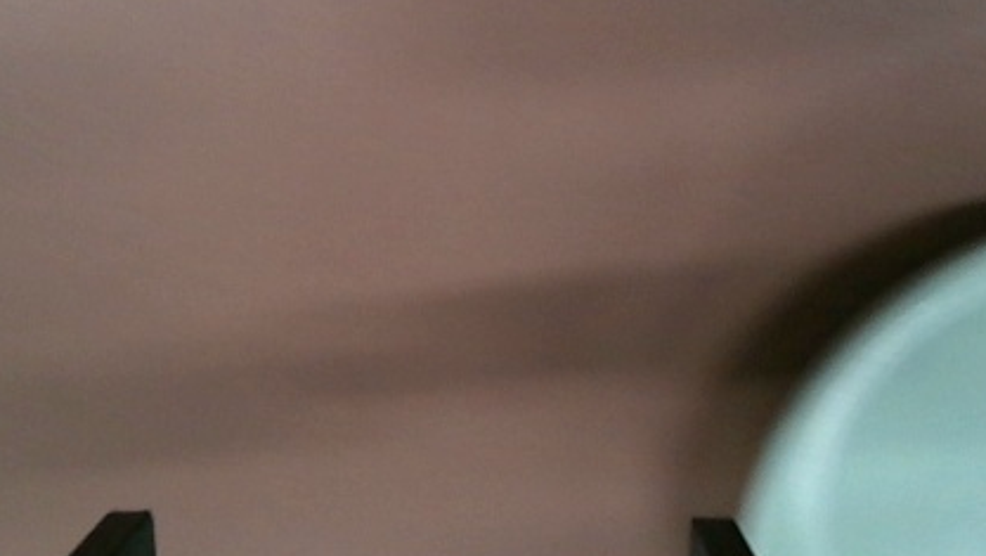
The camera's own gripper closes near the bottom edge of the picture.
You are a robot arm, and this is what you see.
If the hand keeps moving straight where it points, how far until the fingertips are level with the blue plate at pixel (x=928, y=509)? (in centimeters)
10 centimeters
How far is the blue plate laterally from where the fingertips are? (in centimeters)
14 centimeters right
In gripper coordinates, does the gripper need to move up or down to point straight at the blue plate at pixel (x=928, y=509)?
down
